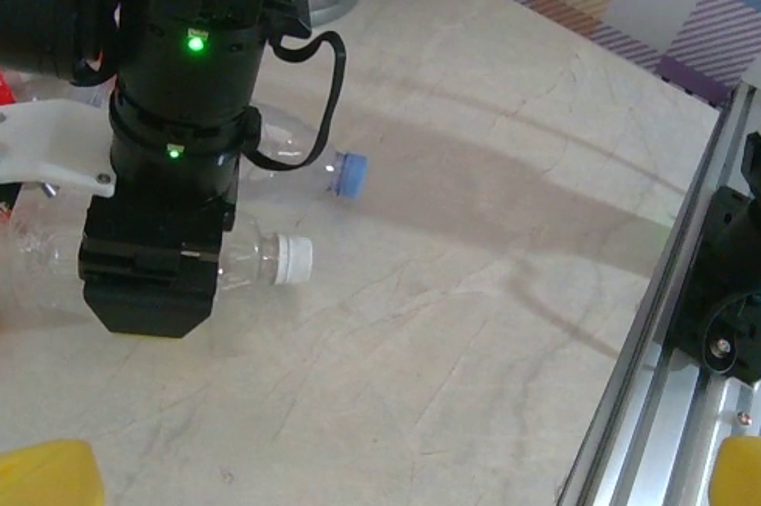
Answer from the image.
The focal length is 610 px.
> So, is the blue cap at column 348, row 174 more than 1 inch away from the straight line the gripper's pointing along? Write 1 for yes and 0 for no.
1
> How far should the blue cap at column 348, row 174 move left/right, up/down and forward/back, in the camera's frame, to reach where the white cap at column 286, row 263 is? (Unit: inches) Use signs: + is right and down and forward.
(-1.4, 2.3, -1.7)
